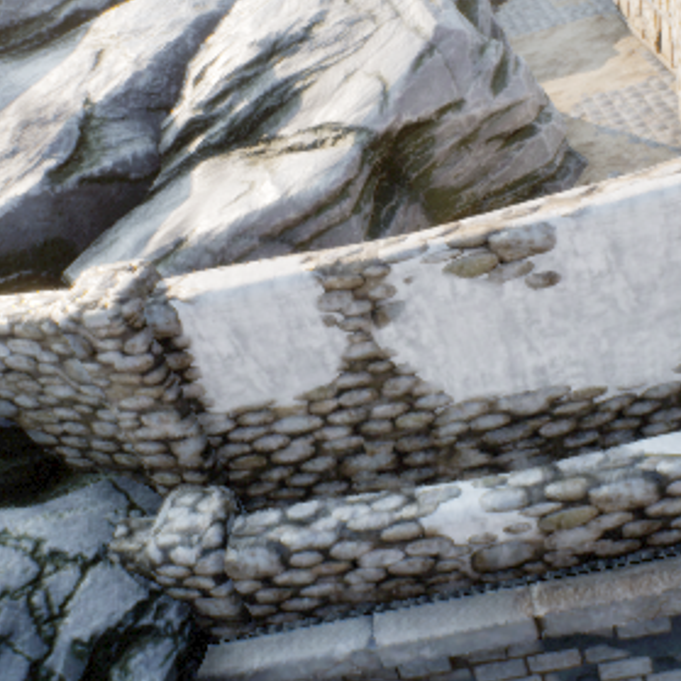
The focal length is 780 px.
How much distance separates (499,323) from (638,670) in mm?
3532

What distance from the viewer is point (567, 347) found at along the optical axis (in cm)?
699

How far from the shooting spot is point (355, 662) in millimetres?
7633

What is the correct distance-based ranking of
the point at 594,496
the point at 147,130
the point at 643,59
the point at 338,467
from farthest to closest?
the point at 643,59, the point at 147,130, the point at 338,467, the point at 594,496

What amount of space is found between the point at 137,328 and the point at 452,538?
320 cm

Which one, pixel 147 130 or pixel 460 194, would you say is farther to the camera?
pixel 147 130

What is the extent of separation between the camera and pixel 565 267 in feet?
21.0

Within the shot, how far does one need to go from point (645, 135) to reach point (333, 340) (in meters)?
7.59

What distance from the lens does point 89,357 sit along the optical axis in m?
6.89

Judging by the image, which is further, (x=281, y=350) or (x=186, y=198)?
(x=186, y=198)

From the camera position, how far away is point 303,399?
7363 mm

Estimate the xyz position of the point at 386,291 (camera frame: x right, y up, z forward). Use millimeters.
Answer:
(387, 441, 6565)

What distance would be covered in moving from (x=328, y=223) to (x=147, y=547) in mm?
3813

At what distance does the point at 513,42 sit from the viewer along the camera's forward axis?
15.7m

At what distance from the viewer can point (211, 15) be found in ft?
41.9

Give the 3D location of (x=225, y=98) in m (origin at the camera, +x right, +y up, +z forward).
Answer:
(-1.68, 3.53, 10.96)

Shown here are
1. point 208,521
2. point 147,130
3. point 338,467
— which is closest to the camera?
point 208,521

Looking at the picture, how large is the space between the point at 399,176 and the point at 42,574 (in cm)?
576

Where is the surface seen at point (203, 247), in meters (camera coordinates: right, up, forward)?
(-1.61, 1.14, 9.23)

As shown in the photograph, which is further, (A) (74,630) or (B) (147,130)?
(B) (147,130)

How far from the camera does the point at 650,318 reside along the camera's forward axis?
22.2ft

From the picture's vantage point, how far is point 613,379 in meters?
7.25

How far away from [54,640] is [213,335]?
2.72 metres
